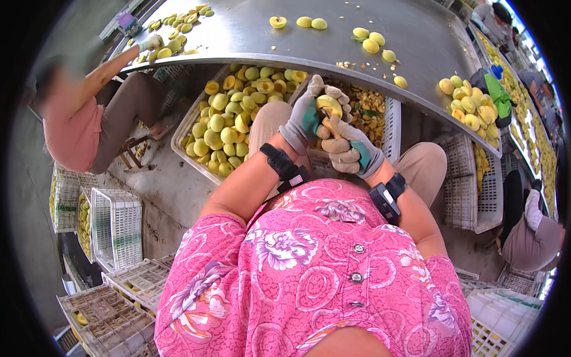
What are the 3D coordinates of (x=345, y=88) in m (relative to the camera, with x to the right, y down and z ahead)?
(0.271, -0.417, 0.744)

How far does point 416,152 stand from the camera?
0.39 metres

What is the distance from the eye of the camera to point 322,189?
12.73 inches

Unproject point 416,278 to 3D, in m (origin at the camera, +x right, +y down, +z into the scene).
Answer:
(0.145, 0.110, 0.145)

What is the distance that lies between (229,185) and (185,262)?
16.5cm

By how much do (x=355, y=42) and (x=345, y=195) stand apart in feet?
1.80

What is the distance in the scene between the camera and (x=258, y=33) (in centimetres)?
52.0

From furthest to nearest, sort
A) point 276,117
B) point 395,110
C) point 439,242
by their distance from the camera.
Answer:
point 395,110
point 276,117
point 439,242

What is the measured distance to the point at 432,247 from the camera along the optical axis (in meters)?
0.22

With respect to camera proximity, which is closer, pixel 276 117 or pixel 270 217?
pixel 270 217

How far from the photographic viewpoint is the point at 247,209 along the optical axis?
1.075ft

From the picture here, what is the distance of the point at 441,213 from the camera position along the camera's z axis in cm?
81.3

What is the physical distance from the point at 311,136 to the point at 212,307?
320 mm

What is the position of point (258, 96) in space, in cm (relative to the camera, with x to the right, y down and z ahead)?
(-9.5, -28.5, 59.4)

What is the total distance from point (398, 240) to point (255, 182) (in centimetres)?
24.8

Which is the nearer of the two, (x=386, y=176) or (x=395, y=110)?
(x=386, y=176)

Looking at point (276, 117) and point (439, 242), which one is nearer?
point (439, 242)

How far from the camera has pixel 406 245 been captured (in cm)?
19.8

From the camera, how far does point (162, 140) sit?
968 millimetres

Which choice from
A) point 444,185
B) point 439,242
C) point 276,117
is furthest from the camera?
point 444,185

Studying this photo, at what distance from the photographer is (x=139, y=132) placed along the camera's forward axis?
1.05m

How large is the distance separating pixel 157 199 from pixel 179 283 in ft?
3.46

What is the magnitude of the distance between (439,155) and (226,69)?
842 millimetres
